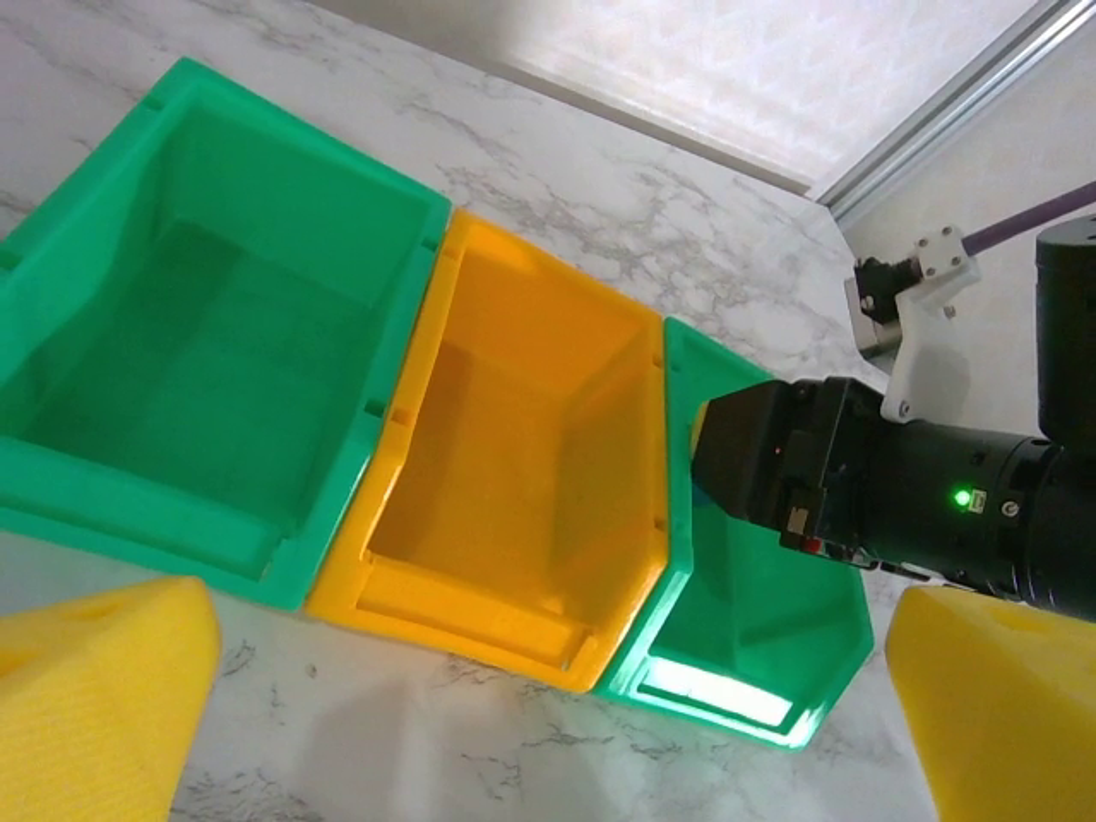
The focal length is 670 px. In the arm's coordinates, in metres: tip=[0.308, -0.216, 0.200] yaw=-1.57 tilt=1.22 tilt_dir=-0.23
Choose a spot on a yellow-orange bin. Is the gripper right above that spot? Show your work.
Yellow-orange bin: at (500, 540)
Where the gripper would land: (258, 773)
Offset right in the picture ≈ 0.083 m
Offset up in the picture ≈ 0.106 m
Picture right, in the arm's axes = (cos(yaw), sin(yaw)) = (cos(-1.57), sin(-1.57)) = (0.001, -1.000)
Picture up, in the arm's axes = (-sin(yaw), cos(yaw)) = (1.000, 0.001)
Move = offset right × picture right + offset up × picture up = 0.083 × (0.001, -1.000) + 0.106 × (1.000, 0.001) = (0.106, -0.083) m
Goal = tip + move = (0.308, -0.216) + (0.106, -0.083) = (0.414, -0.299) m
Distance to move = √(0.106² + (-0.083)²) = 0.135 m
Lined up (within 0.02 m)? 0.135 ≥ 0.02, so no
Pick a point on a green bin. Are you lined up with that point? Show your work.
Green bin: at (211, 295)
Where the gripper would land: (258, 773)
Offset right in the picture ≈ -0.072 m
Offset up in the picture ≈ 0.187 m
Picture right, in the arm's axes = (cos(yaw), sin(yaw)) = (cos(-1.57), sin(-1.57)) = (0.001, -1.000)
Picture up, in the arm's axes = (-sin(yaw), cos(yaw)) = (1.000, 0.001)
Move = offset right × picture right + offset up × picture up = -0.072 × (0.001, -1.000) + 0.187 × (1.000, 0.001) = (0.187, 0.072) m
Goal = tip + move = (0.308, -0.216) + (0.187, 0.072) = (0.495, -0.144) m
Distance to move = √(0.187² + 0.072²) = 0.200 m
Lined up (within 0.02 m)? 0.200 ≥ 0.02, so no
